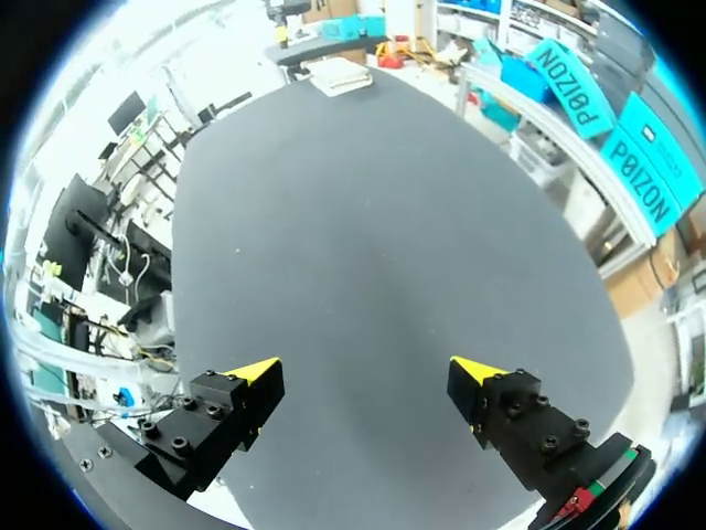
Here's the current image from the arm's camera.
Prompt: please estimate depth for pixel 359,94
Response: 49 centimetres

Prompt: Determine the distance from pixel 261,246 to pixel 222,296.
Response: 10 centimetres

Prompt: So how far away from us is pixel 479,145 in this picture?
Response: 38 centimetres

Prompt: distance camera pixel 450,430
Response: 21 centimetres

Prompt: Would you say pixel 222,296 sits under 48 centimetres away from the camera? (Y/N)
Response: Y

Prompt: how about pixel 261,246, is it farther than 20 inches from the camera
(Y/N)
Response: N

